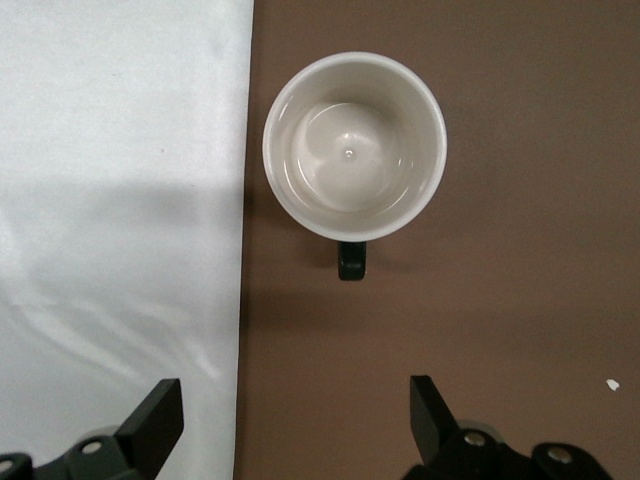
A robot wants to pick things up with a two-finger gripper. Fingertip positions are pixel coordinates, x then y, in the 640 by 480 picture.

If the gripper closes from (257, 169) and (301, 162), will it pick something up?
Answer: Yes

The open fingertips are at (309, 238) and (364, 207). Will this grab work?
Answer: No

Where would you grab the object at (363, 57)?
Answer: [[392, 158], [452, 156]]

